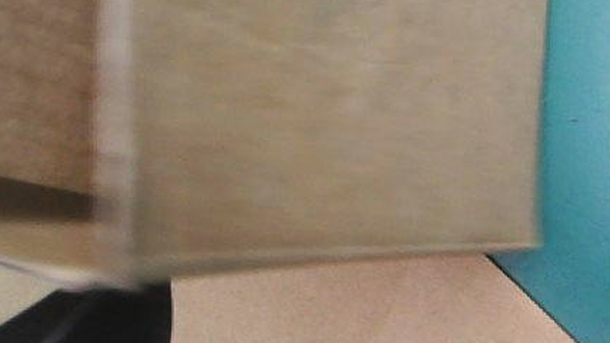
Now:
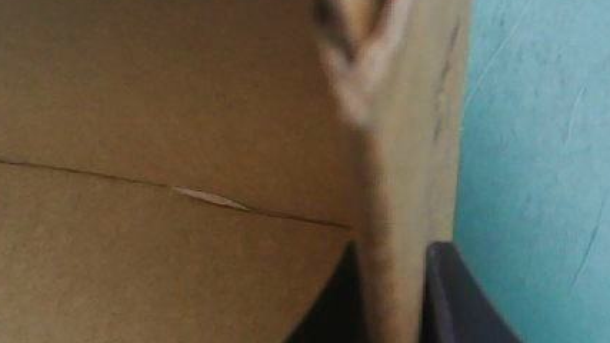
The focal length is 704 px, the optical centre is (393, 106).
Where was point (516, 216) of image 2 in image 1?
out of view
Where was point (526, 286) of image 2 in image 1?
out of view
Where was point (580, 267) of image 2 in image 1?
out of view
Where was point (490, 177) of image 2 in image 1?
out of view
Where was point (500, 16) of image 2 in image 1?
out of view
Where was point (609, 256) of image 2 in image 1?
out of view
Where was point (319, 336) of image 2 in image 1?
on the gripper
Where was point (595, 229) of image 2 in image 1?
out of view
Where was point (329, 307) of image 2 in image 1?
on the gripper
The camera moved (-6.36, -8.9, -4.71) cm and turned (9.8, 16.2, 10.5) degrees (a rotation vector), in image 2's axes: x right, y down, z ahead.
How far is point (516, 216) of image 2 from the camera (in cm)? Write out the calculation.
Match in image 1: out of view, so can't triangulate
Estimated depth ≈ 30.9 cm
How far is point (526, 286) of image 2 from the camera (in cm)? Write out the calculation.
Match in image 1: out of view, so can't triangulate
Estimated depth ≈ 30.1 cm
